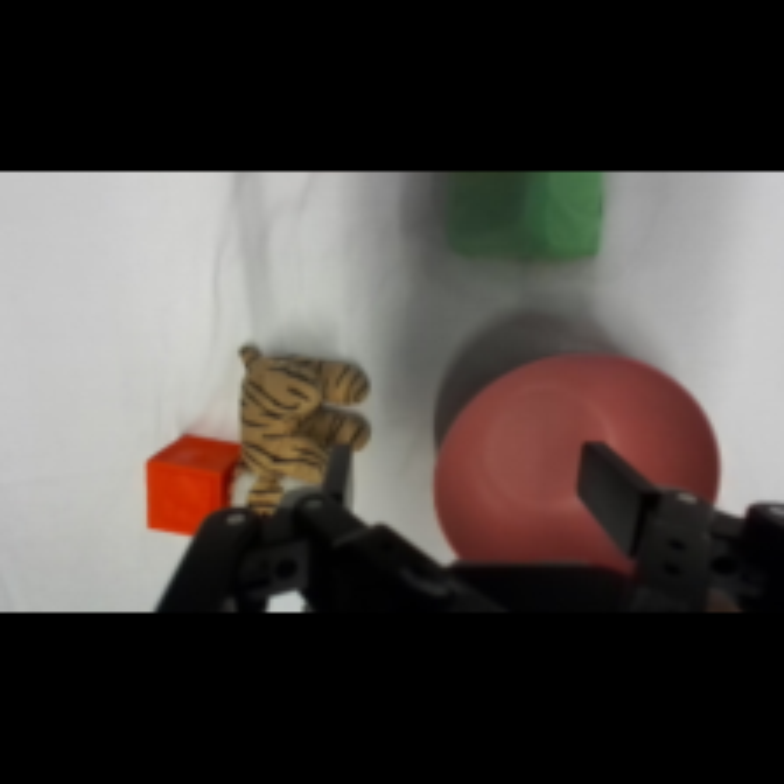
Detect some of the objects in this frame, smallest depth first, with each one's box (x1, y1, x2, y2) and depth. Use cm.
green block: [448, 172, 602, 259]; 25.7 cm
tiger plush toy: [238, 346, 371, 514]; 28.2 cm
red cube: [147, 438, 242, 536]; 30.9 cm
pink bowl: [434, 354, 721, 574]; 33.6 cm

